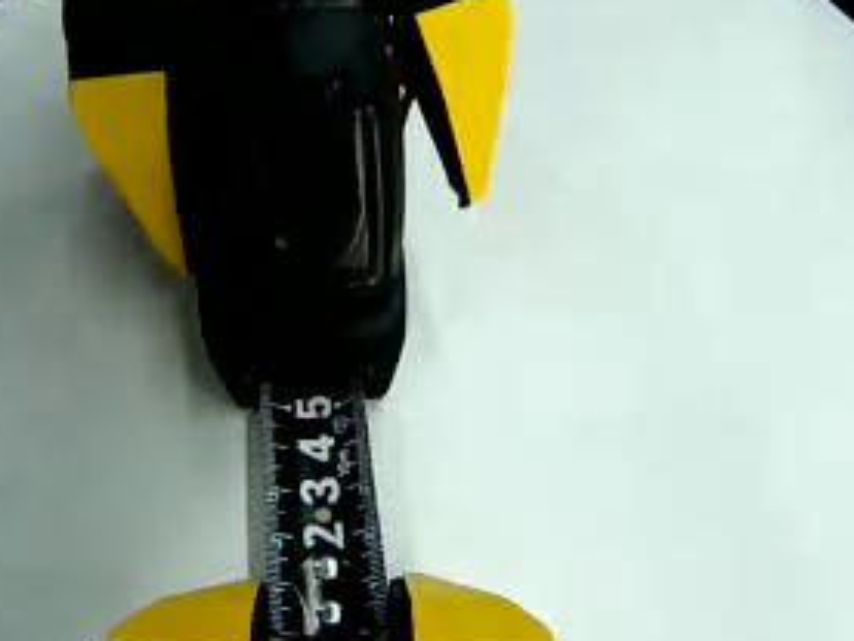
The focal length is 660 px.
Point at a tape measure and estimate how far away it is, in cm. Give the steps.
Location: (314, 447)
Opposite edges: (262, 519), (380, 516)
Apparent span = √((380 - 262)² + (519 - 516)²) = 118 px
Real span ≈ 2.4 cm
Distance = focal length · real span / apparent span = 660 · 2.4 / 118 = 13.4 cm
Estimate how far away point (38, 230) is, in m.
0.205
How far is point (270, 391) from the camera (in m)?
0.146
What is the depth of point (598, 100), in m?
0.242
